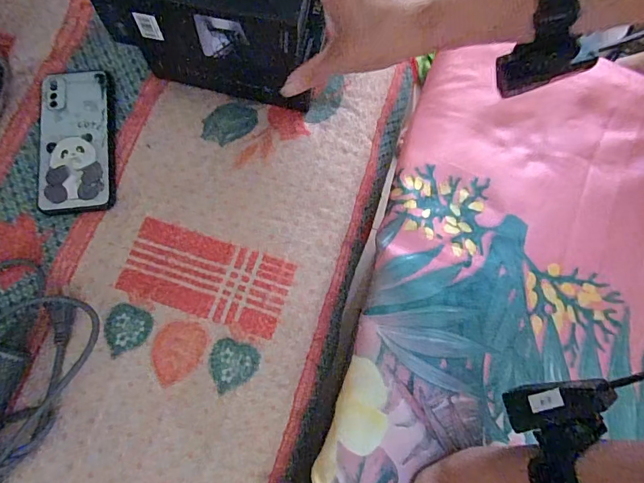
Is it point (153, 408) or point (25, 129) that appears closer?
point (153, 408)

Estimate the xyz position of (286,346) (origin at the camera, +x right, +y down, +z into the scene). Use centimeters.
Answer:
(-3.6, 10.5, 41.5)

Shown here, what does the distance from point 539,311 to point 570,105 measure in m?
0.24

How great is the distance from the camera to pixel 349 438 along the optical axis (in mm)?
383

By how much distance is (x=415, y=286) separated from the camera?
41.2 centimetres

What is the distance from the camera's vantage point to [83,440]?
14.53 inches

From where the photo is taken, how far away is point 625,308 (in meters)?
0.45

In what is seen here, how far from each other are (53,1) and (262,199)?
344 millimetres

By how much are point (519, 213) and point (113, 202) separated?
1.400 ft

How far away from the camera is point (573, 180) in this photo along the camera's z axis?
1.565 ft

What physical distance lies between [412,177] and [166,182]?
10.34 inches

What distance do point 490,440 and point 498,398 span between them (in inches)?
1.69

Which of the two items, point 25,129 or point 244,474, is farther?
point 25,129

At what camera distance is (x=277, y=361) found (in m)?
0.41

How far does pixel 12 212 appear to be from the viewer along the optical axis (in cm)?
41.6

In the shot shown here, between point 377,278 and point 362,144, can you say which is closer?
point 377,278

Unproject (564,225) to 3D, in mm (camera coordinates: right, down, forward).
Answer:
(253, -16, 460)

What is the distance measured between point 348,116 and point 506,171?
7.19 inches

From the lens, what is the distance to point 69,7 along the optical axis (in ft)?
1.53

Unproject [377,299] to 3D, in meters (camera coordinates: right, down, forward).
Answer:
(0.053, 0.056, 0.410)

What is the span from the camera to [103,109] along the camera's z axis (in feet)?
1.47
